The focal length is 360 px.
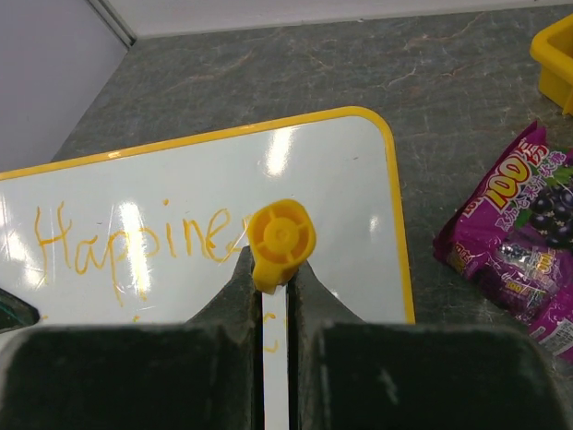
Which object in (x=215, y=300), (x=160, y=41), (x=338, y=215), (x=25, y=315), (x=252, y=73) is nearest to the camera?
(x=215, y=300)

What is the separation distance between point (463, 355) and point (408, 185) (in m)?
0.370

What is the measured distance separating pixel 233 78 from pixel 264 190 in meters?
0.403

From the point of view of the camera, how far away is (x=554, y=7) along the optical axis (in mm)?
421

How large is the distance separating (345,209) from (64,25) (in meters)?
0.785

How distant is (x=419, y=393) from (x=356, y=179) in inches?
7.89

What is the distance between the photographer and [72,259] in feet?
0.904

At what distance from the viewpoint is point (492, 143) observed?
1.215 ft

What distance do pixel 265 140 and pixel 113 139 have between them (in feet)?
1.631

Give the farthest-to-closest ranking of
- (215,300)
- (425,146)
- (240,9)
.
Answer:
(240,9)
(425,146)
(215,300)

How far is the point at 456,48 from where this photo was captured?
0.446m

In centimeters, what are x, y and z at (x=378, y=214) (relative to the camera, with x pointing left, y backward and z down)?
(-5.7, -22.5, 0.0)

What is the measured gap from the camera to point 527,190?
26.7 cm

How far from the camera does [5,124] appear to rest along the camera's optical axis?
65.8cm

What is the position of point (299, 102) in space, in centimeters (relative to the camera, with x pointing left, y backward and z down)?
(-1.8, -50.0, -15.6)

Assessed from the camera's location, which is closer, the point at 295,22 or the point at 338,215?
the point at 338,215

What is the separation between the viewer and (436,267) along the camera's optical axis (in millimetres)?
334

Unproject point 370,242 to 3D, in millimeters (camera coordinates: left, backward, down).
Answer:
(-53, -228, 17)

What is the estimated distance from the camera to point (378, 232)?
8.91 inches

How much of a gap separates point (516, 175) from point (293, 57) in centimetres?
38.6

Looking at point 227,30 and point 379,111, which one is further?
point 227,30

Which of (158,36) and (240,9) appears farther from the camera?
(158,36)

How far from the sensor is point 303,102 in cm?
49.8
